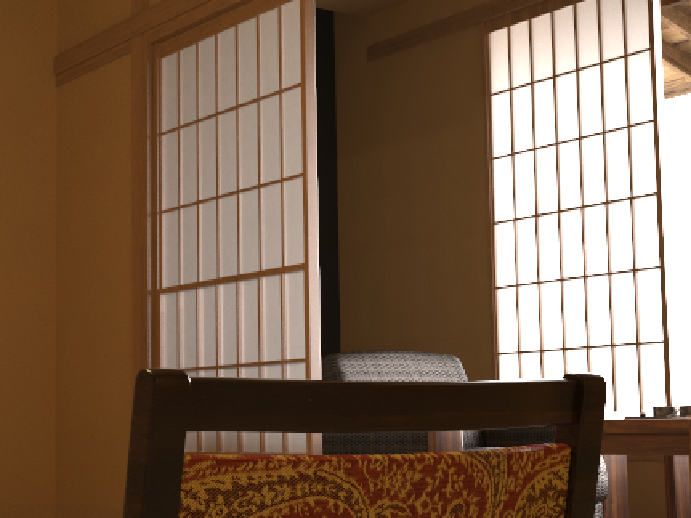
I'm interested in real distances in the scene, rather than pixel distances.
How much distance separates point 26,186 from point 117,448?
1.21 meters

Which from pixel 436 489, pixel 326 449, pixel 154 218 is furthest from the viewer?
pixel 154 218

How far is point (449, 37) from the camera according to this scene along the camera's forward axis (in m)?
6.56

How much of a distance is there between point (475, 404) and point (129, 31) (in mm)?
4449

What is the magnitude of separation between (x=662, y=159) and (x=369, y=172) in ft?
6.09

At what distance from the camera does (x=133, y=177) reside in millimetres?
5366

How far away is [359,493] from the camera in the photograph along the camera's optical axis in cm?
114

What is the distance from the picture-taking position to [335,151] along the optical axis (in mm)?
7217

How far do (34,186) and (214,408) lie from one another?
16.3 ft

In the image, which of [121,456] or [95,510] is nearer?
[95,510]

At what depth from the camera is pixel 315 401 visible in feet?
3.66

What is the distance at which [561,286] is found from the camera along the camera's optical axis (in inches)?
232

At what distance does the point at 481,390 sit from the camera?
1.21 m

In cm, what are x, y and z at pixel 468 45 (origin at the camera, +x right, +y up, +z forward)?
(56, 97, 644)

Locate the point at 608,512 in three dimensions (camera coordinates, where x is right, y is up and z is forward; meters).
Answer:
(0.89, -0.86, 4.86)

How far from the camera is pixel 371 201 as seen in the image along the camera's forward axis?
22.9 feet

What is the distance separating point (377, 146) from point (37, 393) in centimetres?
214

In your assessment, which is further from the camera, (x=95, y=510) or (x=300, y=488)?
(x=95, y=510)

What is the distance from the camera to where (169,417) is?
1.05 meters

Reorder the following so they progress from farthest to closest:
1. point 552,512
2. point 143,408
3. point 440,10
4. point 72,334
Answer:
point 440,10 > point 72,334 > point 552,512 > point 143,408

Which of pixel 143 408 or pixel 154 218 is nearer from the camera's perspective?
pixel 143 408

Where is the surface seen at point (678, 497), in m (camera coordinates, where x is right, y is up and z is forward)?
(1.05, -0.76, 4.52)

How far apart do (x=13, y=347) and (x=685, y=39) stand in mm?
3618
